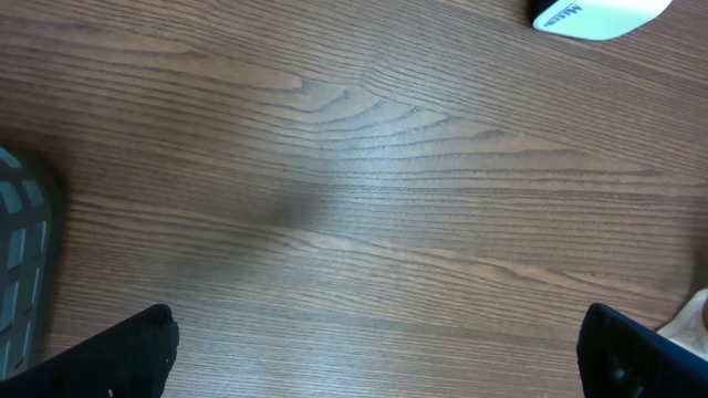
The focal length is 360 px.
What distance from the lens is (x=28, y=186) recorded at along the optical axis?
20.8cm

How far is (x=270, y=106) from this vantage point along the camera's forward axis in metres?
0.28

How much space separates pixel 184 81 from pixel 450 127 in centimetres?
22.0

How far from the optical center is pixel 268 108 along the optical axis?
284 mm

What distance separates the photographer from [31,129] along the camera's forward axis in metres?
0.26

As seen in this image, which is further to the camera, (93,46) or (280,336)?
(280,336)

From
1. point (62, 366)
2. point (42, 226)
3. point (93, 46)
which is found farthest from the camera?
point (93, 46)

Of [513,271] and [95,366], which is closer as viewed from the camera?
[95,366]

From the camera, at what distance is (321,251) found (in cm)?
30.8

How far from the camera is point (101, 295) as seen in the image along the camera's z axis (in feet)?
0.92

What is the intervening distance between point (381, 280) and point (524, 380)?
7.77 inches

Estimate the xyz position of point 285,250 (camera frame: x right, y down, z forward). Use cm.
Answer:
(-5.9, 4.2, 30.3)

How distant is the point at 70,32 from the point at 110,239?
0.15 metres

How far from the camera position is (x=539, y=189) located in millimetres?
341

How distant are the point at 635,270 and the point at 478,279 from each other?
183 millimetres

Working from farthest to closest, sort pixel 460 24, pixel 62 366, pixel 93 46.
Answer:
pixel 460 24
pixel 93 46
pixel 62 366

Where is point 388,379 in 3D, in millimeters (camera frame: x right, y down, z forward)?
(31, 170, 339)

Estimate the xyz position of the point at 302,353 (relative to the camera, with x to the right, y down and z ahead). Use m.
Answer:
(-0.047, 0.136, 0.318)

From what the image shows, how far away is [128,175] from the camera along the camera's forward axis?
27.1 cm

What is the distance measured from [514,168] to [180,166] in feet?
0.95

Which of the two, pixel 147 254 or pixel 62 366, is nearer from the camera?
pixel 62 366

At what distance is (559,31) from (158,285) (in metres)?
0.40

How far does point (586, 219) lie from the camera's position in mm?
356
